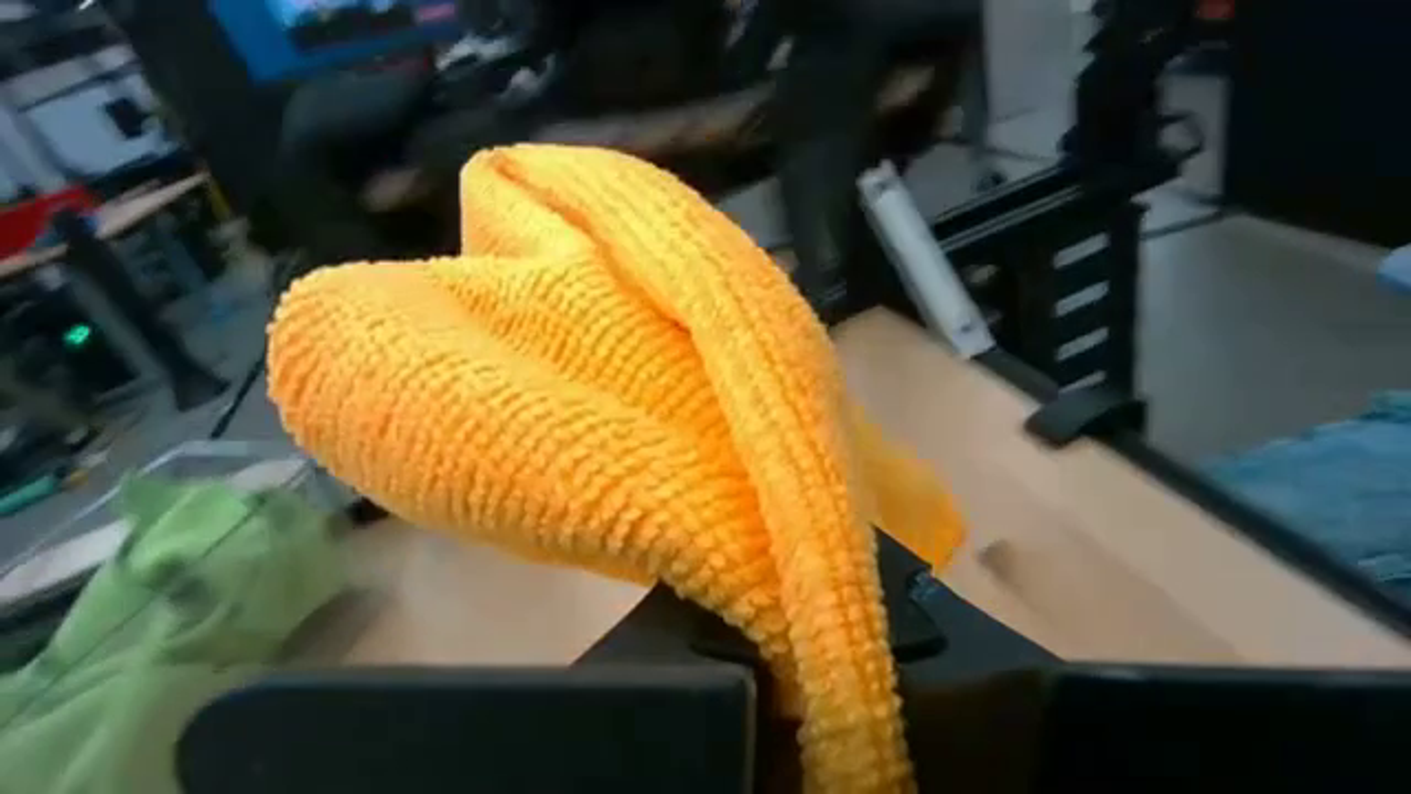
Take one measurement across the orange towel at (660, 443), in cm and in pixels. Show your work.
True size ≈ 4.0 cm
Edge pixels: (582, 563), (775, 270)
Apparent size = √((775 − 582)² + (563 − 270)²) = 351 px
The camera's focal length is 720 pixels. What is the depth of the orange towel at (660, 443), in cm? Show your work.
Depth = focal length × true size ÷ apparent size = 720 × 4.0 ÷ 351 = 8.2 cm
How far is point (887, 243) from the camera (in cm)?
49.8
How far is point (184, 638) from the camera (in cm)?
33.1
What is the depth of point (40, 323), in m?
3.92
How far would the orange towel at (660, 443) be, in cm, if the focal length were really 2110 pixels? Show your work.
Depth = focal length × true size ÷ apparent size = 2110 × 4.0 ÷ 351 = 24.0 cm
